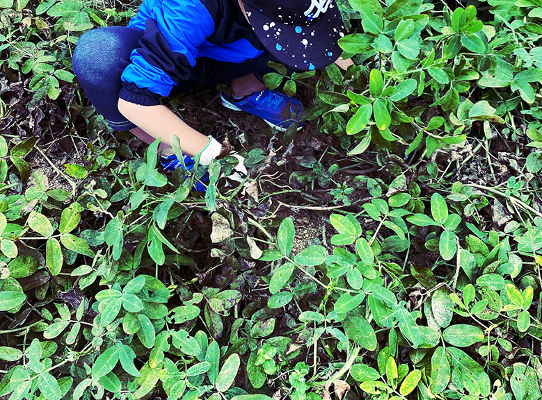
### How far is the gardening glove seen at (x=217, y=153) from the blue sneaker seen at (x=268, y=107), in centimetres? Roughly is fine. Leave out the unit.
22

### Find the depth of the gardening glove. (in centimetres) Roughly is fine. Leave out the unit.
123

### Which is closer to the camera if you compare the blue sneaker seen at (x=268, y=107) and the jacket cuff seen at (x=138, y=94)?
jacket cuff

